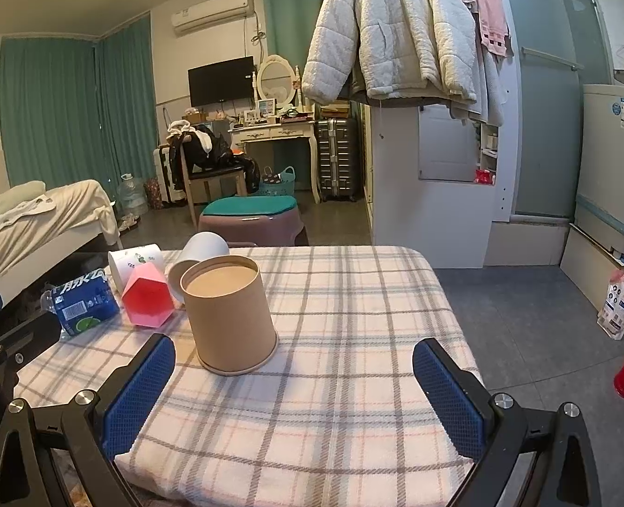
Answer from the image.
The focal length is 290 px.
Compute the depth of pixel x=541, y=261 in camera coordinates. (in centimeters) 127.4
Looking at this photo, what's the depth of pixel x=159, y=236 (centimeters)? 202.3
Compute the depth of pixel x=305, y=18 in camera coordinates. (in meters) 2.056
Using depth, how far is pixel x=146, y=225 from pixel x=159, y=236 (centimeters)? 41.8
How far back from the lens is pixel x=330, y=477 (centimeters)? 15.4
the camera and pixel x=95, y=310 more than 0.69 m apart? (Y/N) N
